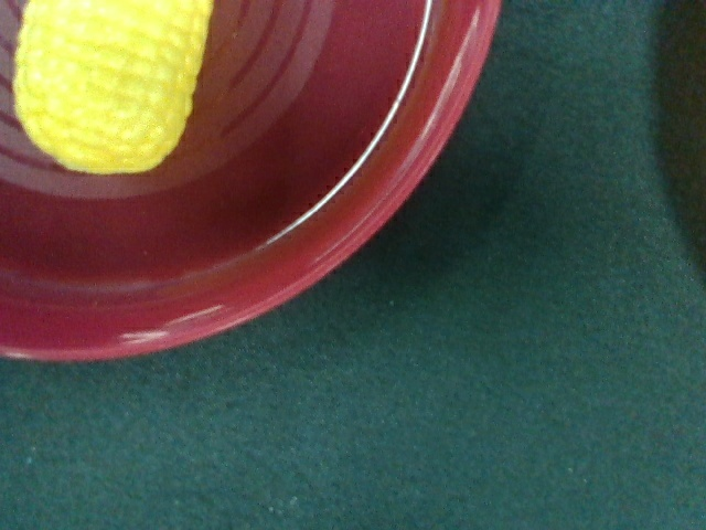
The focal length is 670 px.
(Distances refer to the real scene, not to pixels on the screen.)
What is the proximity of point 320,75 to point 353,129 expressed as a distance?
0.049 ft

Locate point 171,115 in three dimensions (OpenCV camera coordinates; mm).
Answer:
(-36, -30, 134)

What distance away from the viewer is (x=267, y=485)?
160 mm

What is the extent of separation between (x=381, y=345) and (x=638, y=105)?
0.082m

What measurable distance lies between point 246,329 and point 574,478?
84 mm

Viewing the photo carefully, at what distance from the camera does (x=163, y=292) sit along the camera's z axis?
151mm

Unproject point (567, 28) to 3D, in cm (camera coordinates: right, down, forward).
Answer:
(5.0, -5.6, 15.9)

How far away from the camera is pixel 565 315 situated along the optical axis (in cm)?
15.8

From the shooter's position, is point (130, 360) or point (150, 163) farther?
point (130, 360)

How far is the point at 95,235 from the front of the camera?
158mm

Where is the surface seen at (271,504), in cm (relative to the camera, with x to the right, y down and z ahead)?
(-1.9, 5.6, 16.0)

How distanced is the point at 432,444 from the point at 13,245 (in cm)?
10.8

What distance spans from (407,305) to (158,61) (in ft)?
0.249

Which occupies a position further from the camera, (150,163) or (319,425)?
(319,425)

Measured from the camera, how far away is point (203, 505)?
0.160m

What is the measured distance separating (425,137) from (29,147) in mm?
92

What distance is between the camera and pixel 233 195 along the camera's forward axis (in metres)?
0.157

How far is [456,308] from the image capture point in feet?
0.521

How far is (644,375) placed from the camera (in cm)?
15.8

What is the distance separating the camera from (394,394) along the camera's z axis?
15.9cm
